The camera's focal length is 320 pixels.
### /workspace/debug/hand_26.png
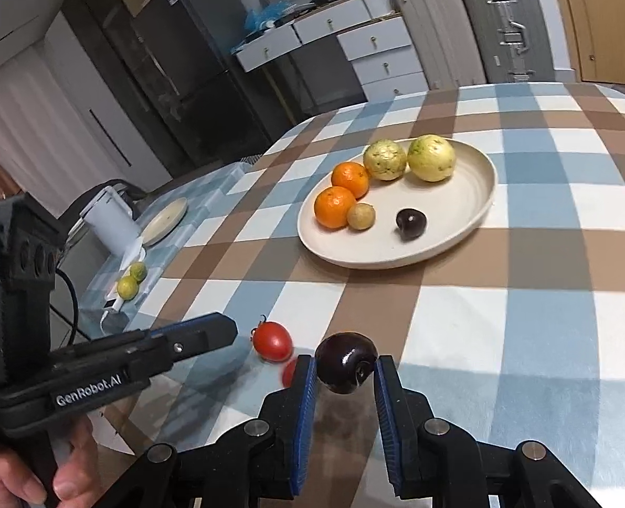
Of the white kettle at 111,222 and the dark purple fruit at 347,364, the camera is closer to the dark purple fruit.
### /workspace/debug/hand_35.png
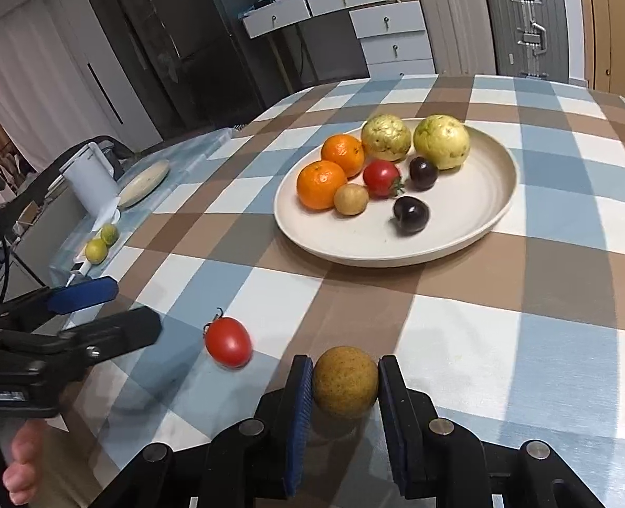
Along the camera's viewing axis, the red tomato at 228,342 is 17.6 cm out.
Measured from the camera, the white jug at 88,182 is 93.2 cm away.
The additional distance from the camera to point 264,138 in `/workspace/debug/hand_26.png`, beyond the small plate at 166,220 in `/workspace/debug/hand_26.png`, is 143.0 cm.
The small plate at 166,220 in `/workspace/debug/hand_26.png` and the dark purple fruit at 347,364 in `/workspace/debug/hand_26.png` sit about 101.0 cm from each other.
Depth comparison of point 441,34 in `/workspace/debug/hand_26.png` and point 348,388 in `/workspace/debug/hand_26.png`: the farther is point 441,34 in `/workspace/debug/hand_26.png`.
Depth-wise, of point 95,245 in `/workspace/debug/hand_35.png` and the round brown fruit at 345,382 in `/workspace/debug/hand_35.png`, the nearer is the round brown fruit at 345,382 in `/workspace/debug/hand_35.png`.
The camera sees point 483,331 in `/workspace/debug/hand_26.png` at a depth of 18.8 cm.
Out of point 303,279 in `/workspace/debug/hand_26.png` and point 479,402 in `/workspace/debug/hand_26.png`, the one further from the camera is point 303,279 in `/workspace/debug/hand_26.png`.
